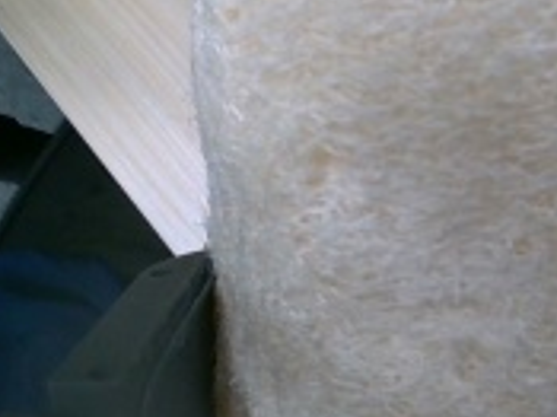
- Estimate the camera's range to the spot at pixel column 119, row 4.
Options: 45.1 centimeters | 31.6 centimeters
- 31.6 centimeters
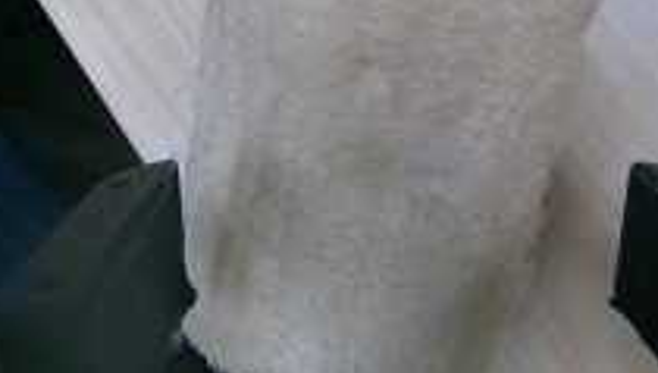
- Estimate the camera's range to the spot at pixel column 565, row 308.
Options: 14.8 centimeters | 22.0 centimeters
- 14.8 centimeters
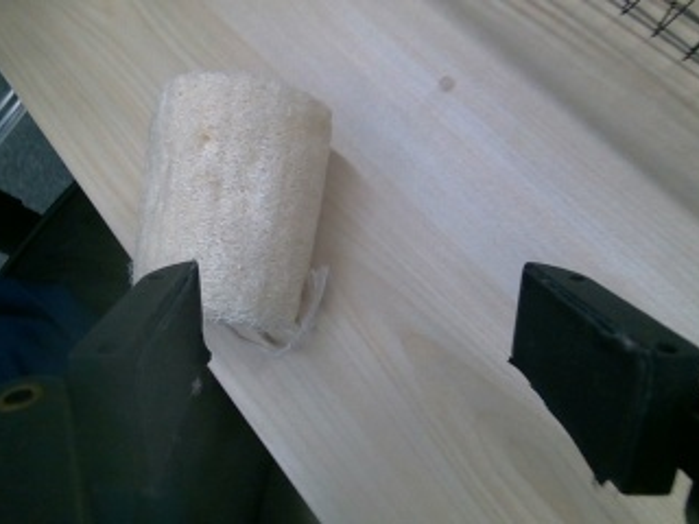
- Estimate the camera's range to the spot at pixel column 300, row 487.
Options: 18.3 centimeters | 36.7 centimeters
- 18.3 centimeters
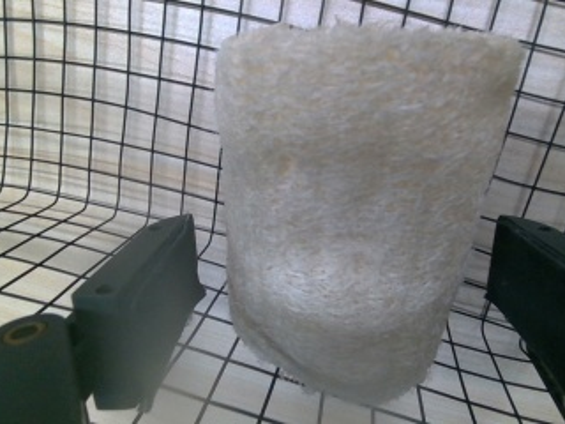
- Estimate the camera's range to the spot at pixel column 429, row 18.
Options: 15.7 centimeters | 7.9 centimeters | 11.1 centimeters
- 11.1 centimeters
